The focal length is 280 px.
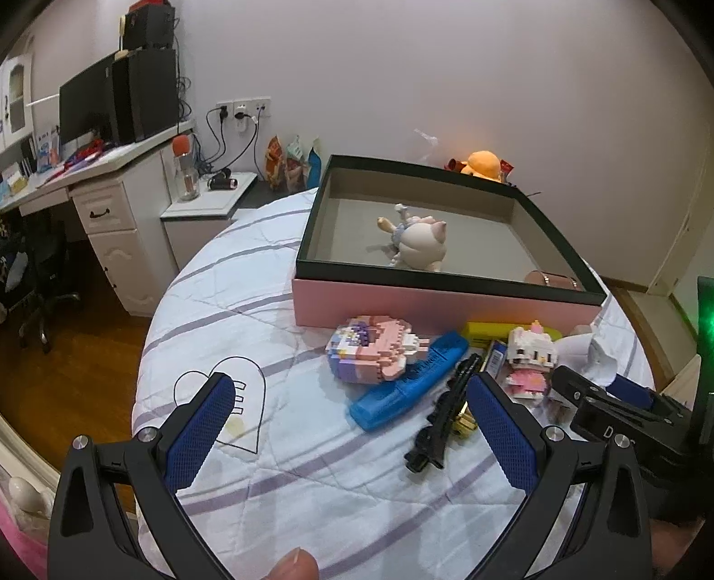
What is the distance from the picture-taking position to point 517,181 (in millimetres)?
1155

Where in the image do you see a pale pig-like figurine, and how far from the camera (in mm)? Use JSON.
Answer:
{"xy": [421, 245], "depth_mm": 226}

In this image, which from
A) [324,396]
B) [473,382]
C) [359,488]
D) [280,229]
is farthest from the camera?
[280,229]

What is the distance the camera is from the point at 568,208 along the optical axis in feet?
4.04

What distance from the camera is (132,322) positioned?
0.99m

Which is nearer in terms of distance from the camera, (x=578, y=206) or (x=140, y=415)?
(x=140, y=415)

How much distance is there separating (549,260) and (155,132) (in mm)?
1219

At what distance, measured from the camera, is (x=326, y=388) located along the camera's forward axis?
6.65 inches

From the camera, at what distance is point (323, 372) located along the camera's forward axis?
0.18m

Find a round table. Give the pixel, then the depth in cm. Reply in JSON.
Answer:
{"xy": [273, 472], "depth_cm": 12.5}

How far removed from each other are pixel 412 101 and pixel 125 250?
1255 millimetres

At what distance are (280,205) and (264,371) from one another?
0.24m

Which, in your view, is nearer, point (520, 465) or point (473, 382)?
point (520, 465)

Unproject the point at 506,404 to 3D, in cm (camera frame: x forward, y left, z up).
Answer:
(8.1, -5.2, -3.9)

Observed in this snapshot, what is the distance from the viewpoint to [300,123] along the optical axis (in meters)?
1.00

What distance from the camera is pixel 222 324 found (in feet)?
0.63

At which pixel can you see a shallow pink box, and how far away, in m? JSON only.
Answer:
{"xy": [428, 304], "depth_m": 0.194}

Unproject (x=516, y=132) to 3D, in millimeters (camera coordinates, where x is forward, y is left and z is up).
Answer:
(984, -742, 727)

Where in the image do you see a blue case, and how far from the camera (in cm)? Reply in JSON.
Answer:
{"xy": [410, 381], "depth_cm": 16.6}

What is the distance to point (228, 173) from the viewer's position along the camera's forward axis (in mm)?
1050

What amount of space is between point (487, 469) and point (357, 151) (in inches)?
46.82

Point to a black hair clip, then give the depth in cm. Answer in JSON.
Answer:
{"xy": [446, 413], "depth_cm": 14.9}
